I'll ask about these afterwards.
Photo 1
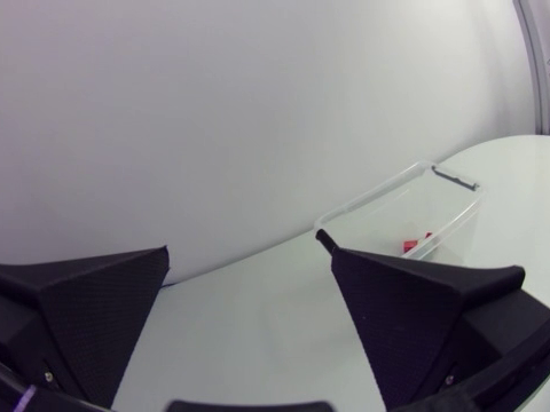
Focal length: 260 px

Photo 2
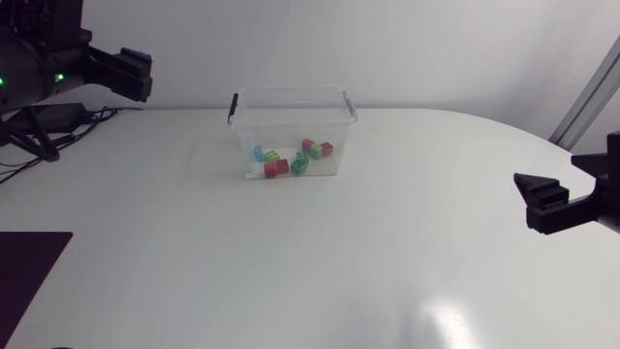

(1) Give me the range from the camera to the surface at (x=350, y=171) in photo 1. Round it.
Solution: The depth of the surface at (x=350, y=171) in photo 1 is 0.71 m.
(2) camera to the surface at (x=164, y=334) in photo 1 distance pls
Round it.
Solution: Seen from the camera, the surface at (x=164, y=334) in photo 1 lies at a depth of 0.57 m.
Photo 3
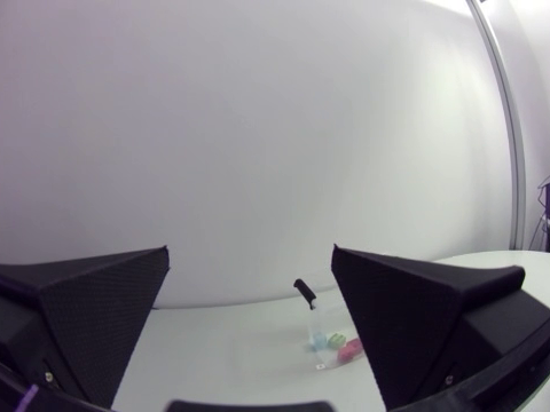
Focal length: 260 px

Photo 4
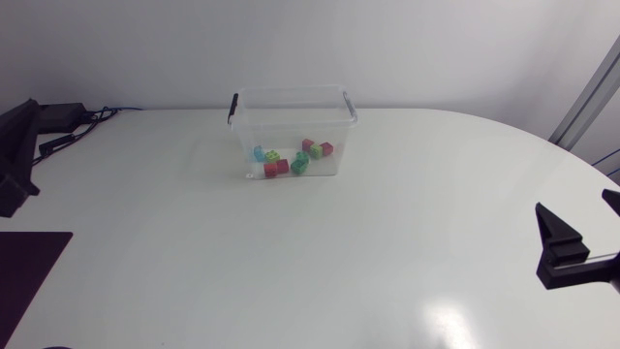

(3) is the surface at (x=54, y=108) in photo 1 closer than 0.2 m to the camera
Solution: no
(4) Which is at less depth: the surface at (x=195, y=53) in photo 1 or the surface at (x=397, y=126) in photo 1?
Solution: Between the surface at (x=397, y=126) in photo 1 and the surface at (x=195, y=53) in photo 1, the nearer to the camera turns out to be the surface at (x=195, y=53) in photo 1.
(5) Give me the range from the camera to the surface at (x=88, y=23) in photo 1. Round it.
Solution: In camera coordinates, the surface at (x=88, y=23) in photo 1 has a depth of 0.39 m.
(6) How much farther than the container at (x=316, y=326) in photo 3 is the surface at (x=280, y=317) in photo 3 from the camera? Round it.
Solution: From the viewpoint, the surface at (x=280, y=317) in photo 3 is farther than the container at (x=316, y=326) in photo 3 by approximately 0.26 m.
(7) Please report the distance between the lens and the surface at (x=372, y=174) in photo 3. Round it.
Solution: From the look of it, the surface at (x=372, y=174) in photo 3 is 0.85 m from the camera.
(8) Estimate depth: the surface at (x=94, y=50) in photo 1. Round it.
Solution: Seen from the camera, the surface at (x=94, y=50) in photo 1 lies at a depth of 0.43 m.
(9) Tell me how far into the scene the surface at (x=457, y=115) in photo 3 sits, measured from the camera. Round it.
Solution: The camera is separated from the surface at (x=457, y=115) in photo 3 by 0.89 m.
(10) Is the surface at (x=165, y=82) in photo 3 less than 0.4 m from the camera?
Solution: no
